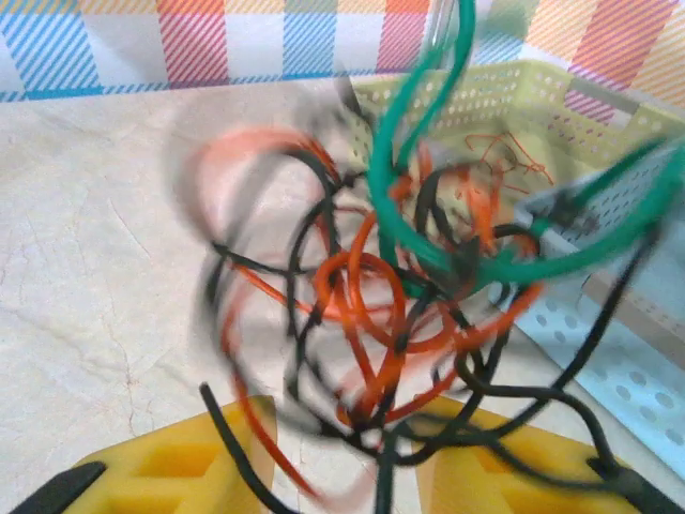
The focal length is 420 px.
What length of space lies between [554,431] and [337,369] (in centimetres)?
13.1

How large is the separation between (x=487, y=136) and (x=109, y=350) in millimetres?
470

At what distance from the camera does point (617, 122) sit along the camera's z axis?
0.457m

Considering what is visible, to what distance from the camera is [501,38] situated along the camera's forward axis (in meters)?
0.641

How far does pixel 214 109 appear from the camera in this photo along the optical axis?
51.5 cm

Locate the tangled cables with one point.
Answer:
[368, 322]

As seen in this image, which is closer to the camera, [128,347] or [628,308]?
[628,308]

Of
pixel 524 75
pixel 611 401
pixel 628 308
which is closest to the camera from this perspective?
pixel 628 308

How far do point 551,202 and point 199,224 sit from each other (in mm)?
268

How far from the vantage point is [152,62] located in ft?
1.876

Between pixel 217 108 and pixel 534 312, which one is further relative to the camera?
pixel 217 108

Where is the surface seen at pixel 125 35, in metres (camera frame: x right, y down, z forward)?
(-0.274, -0.288, 0.538)

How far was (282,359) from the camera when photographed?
0.854ft

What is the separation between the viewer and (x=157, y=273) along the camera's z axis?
303 mm

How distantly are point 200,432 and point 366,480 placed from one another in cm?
16.6

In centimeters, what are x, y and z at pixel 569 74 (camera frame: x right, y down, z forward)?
(27.0, -21.4, 48.4)

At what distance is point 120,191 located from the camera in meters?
0.373

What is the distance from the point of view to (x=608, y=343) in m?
0.233
